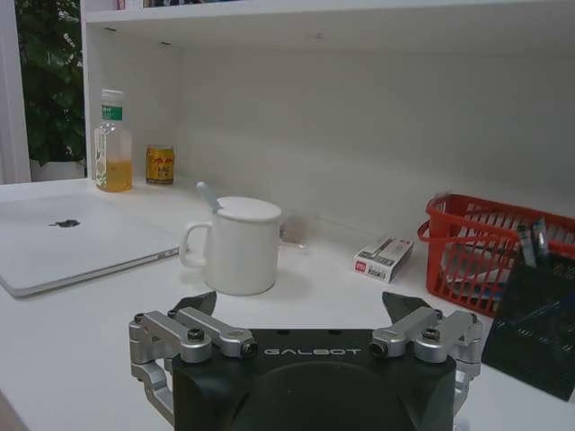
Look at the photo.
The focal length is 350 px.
Prompt: distance from camera to the spot at pixel (539, 80), in cm? Use a full sentence.
Response: In this image, the depth of the spot at pixel (539, 80) is roughly 48.9 centimeters.

Prompt: Checking: how far is the spot at pixel (23, 19) from my camera right now, in cm? Use a full sentence.
Response: The estimated depth of the spot at pixel (23, 19) from the camera is 207.3 centimeters.

Prompt: I'd like the distance from the camera to the spot at pixel (410, 148). Measure in cm. Use a full sentence.
Response: As far as I can tell, the spot at pixel (410, 148) is 60.8 centimeters from the camera.

Prompt: Measure how far the spot at pixel (115, 95) and the spot at pixel (410, 148) are from each other. Measure in cm. Use a full sentence.
Response: The vector from the spot at pixel (115, 95) to the spot at pixel (410, 148) has a length of 57.2 centimeters.

Prompt: What distance is there between the spot at pixel (539, 80) and the spot at pixel (23, 19), in cm? Use a full sentence.
Response: The vector from the spot at pixel (539, 80) to the spot at pixel (23, 19) has a length of 266.8 centimeters.

Prompt: is the spot at pixel (127, 378) nearer to camera compared to the spot at pixel (115, 95)
(yes/no)
Response: Yes.

Prompt: what depth is the spot at pixel (385, 118) at
Measure in cm. Use a full sentence.
Response: Along the camera's viewing axis, the spot at pixel (385, 118) is 62.3 centimeters out.

